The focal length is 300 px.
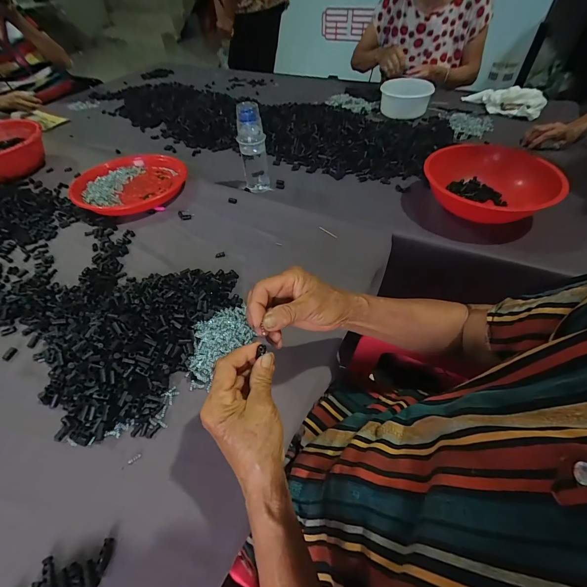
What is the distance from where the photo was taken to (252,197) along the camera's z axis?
0.699 meters

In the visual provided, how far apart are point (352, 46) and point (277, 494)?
2547 mm

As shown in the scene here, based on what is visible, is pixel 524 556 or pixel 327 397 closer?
pixel 524 556

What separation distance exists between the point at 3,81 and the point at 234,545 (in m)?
1.811

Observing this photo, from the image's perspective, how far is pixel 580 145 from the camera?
2.534 feet

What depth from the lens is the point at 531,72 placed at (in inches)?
68.68

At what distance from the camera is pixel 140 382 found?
0.399m

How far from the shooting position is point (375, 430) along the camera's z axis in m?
0.344

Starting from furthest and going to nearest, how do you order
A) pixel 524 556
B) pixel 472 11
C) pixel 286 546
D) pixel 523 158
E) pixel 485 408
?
1. pixel 472 11
2. pixel 523 158
3. pixel 485 408
4. pixel 286 546
5. pixel 524 556

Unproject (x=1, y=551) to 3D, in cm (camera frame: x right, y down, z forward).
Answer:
(-28.9, 25.6, 29.9)

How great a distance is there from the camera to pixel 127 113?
108.2 cm

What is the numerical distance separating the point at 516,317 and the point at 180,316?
1.382 ft

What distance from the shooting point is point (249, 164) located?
0.740 m

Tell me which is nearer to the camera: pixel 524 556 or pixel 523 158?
pixel 524 556

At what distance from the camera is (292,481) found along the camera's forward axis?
388 millimetres

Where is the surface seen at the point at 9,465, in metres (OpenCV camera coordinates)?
(-0.327, 0.198, 0.347)

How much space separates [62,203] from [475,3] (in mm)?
1270

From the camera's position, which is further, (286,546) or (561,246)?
(561,246)

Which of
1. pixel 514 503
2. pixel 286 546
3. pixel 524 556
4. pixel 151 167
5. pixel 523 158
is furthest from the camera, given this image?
pixel 151 167

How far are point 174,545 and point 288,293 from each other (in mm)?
278

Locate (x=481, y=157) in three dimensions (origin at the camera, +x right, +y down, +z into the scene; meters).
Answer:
(0.395, -0.285, 0.633)

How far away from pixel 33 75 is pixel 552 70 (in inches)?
107.35

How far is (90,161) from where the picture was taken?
34.48 inches
